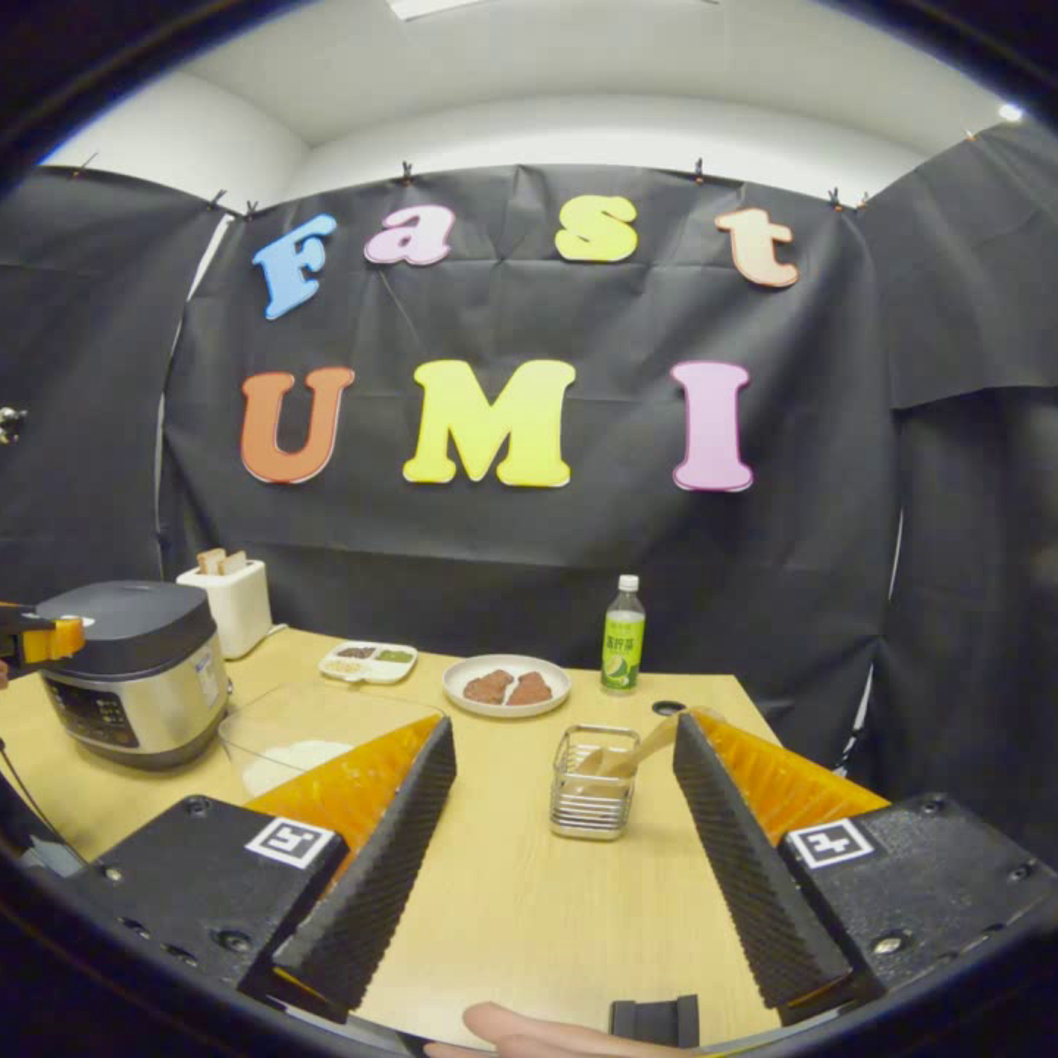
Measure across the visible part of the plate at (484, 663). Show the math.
Physical size ≈ 20.1 cm
Opposite edges: (444, 686), (569, 686)
Size in pixels = 569 - 444 = 125 px
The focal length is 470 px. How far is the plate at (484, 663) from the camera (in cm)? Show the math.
Depth = focal length * physical size / size in pixels = 470 * 20.1 / 125 = 75.6 cm
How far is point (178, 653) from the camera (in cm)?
36.8
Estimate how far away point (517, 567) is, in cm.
96.3
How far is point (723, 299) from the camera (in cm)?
88.9
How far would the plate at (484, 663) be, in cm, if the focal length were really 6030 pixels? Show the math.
Depth = focal length * physical size / size in pixels = 6030 * 20.1 / 125 = 969.6 cm
